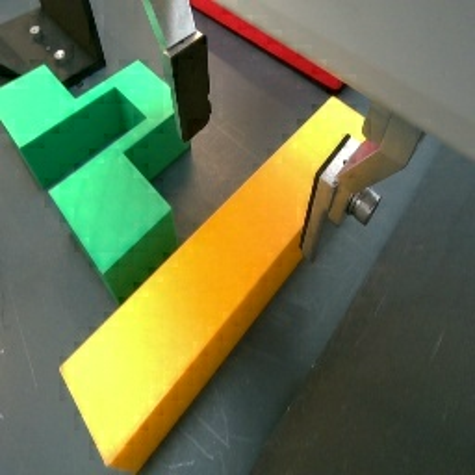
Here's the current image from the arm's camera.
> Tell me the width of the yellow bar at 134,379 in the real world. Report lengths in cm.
approximately 4.8 centimetres
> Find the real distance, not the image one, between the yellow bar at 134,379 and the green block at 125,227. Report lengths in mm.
approximately 65 millimetres
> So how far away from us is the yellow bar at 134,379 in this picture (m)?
approximately 0.115 metres
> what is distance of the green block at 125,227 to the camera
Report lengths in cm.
approximately 15.6 centimetres
